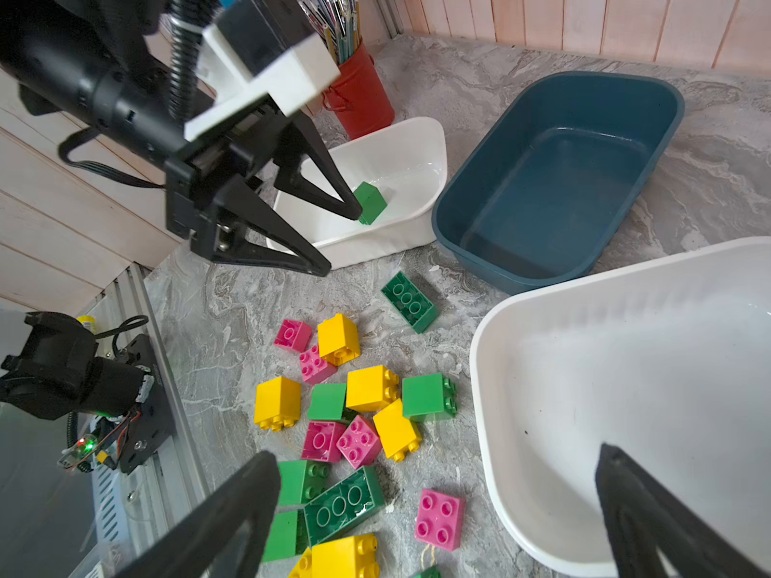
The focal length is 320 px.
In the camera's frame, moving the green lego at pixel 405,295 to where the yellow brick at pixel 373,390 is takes 2.5 cm left, 8.1 cm down and 5.3 cm back.
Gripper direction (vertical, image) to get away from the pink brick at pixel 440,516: up.
